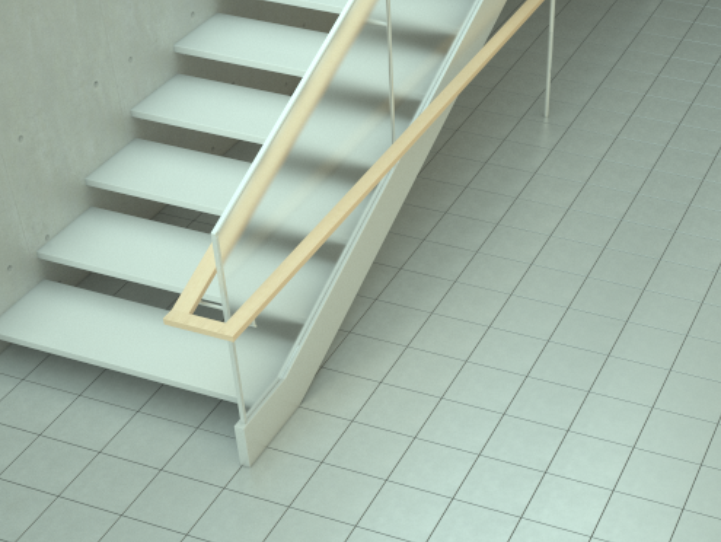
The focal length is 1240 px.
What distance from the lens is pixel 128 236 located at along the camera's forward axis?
672 centimetres

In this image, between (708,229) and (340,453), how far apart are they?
2814 mm

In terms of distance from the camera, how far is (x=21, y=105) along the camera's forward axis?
639 cm

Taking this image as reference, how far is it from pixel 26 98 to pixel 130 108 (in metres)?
0.85

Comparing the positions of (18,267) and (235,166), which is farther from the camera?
(235,166)

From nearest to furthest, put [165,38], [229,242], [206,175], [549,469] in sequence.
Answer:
1. [229,242]
2. [549,469]
3. [206,175]
4. [165,38]

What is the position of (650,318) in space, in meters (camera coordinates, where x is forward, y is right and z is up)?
(6.52, 1.51, -0.23)

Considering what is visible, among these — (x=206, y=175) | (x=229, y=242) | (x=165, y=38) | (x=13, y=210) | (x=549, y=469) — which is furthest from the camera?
(x=165, y=38)

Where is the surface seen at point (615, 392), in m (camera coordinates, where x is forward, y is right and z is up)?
(6.00, 1.23, -0.57)

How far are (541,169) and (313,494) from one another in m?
3.17

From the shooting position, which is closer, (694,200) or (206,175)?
(206,175)

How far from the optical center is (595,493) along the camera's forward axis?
539cm

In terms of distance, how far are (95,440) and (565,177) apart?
342 centimetres

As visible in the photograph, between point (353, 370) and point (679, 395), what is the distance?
1.61 meters

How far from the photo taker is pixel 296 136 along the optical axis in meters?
5.57

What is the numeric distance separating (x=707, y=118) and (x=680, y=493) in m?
3.69

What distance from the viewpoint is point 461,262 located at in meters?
7.03

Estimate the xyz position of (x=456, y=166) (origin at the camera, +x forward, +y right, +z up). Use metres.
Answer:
(7.95, 0.60, 0.61)

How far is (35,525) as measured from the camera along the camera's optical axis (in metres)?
5.40

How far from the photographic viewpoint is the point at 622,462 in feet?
18.2

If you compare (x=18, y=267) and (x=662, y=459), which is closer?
(x=662, y=459)

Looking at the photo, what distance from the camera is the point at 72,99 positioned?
6733 millimetres

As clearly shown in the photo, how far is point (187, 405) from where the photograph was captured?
605 centimetres
